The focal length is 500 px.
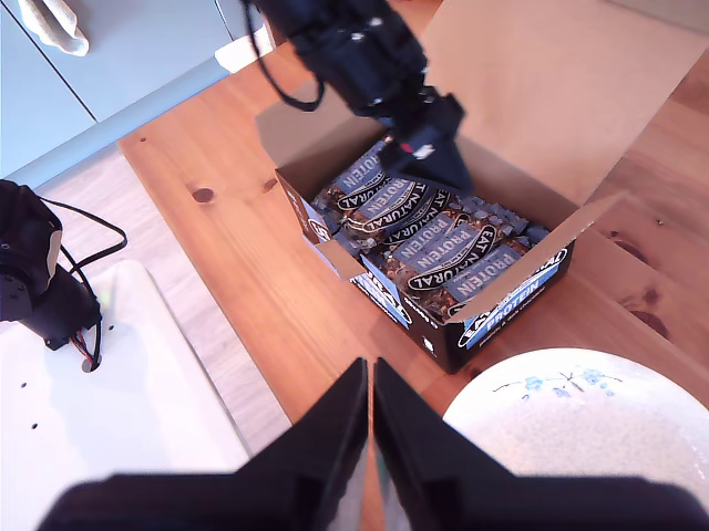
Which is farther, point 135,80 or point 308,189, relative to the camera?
point 135,80

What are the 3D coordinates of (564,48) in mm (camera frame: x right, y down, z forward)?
(161, -175, 400)

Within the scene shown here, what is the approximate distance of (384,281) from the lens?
385mm

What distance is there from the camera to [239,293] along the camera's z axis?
51.2 centimetres

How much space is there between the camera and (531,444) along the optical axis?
35.9 centimetres

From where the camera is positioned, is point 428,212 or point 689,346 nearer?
point 689,346

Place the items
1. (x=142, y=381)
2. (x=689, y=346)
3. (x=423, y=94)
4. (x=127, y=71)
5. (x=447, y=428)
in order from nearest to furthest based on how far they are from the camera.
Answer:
(x=447, y=428)
(x=423, y=94)
(x=689, y=346)
(x=142, y=381)
(x=127, y=71)

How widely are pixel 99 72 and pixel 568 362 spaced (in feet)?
7.145

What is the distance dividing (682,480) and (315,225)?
0.338m

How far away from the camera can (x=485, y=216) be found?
0.452 m

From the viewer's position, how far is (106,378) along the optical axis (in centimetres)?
47.1

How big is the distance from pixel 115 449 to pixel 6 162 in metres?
2.041

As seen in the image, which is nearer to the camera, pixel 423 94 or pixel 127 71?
pixel 423 94

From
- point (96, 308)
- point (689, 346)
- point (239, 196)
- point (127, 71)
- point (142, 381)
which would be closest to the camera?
point (689, 346)

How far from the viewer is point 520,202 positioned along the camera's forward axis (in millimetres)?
438

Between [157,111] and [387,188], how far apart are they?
2057 millimetres

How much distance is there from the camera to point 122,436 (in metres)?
0.433

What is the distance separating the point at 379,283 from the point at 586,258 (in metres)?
0.192

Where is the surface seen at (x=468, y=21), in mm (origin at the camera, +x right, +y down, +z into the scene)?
(97, -227, 462)

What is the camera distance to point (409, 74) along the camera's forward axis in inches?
12.22

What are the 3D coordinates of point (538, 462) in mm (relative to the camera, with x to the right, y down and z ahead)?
(124, 137, 353)

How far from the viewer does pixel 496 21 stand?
0.442m

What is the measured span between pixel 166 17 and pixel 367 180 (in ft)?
6.331
